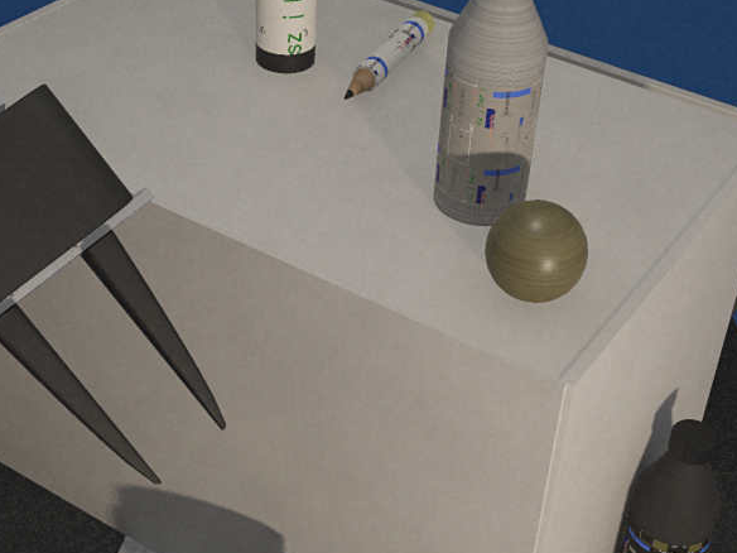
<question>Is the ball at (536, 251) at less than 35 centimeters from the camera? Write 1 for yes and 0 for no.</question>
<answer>0</answer>
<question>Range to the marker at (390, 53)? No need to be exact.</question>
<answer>92 centimeters</answer>
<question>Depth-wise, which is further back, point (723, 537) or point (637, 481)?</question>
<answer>Point (723, 537)</answer>
